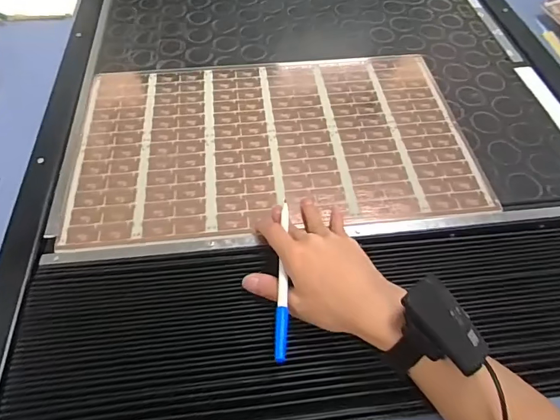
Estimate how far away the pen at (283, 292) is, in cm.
42.1
